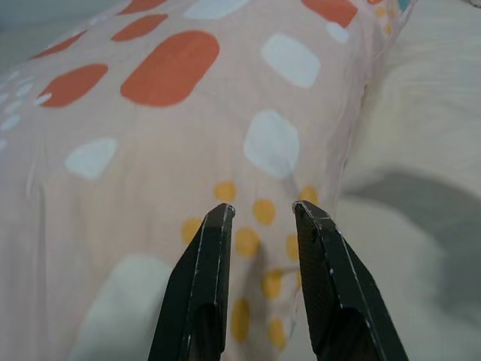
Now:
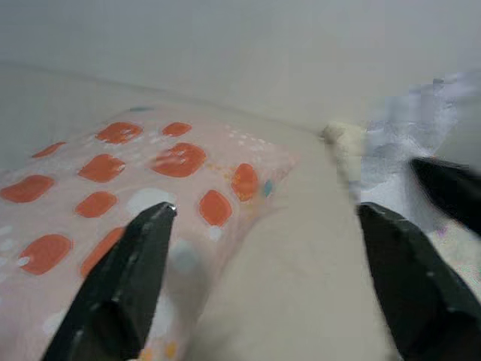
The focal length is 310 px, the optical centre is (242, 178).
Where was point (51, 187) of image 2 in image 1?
[82, 35]
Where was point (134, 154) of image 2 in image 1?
out of view
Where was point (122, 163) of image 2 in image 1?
out of view
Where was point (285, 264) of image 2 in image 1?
[459, 118]
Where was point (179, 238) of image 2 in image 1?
[279, 38]
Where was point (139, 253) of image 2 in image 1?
on the gripper
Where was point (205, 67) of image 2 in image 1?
out of view
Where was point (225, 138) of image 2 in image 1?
out of view
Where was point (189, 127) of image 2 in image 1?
out of view
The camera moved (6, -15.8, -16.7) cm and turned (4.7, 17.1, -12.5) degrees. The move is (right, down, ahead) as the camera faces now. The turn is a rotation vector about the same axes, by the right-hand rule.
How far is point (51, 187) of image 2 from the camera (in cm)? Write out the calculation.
Match in image 1: (82, 35)
Lens distortion: small
Corrected for the turn = (82, 35) rotated by (-4.7, -17.1, 12.5) degrees = (-7, -9)
Disparity in y = -9 - 187 = -196 px
Pixels from centre = -9 - 178 = -187 px
Depth = (focal length · move down - pixels from centre · move ahead) / disparity = (310 · (-15.8) - (-187) · (-16.7)) / (-196) = (-4898 - 3122.9) / (-196) = -8020.9 / (-196) = 40.9 cm
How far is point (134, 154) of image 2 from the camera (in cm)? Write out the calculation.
Match in image 1: out of view, so can't triangulate
Depth ≈ 47.8 cm
